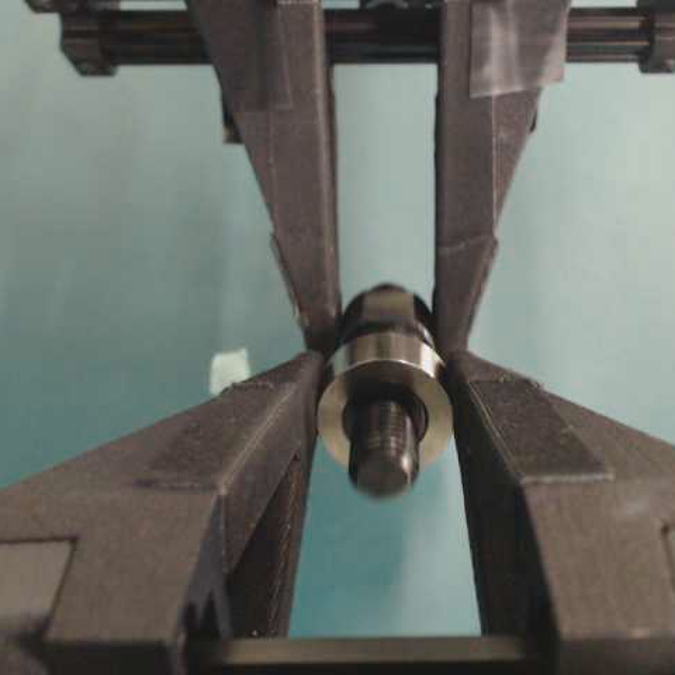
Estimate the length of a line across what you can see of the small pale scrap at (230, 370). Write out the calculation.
Real span ~ 1.3 cm
Endpoints: (208, 375), (250, 367)
Span in pixels = sqrt((250 - 208)**2 + (375 - 367)**2) = 43 px
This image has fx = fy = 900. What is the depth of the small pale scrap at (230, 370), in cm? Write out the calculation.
Depth = focal length * real span / span in pixels = 900 * 1.3 / 43 = 27.2 cm
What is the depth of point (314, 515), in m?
0.251
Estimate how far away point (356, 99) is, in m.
0.364
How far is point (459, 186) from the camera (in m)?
0.172
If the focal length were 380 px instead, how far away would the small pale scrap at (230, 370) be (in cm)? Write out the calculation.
Depth = focal length * real span / span in pixels = 380 * 1.3 / 43 = 11.5 cm
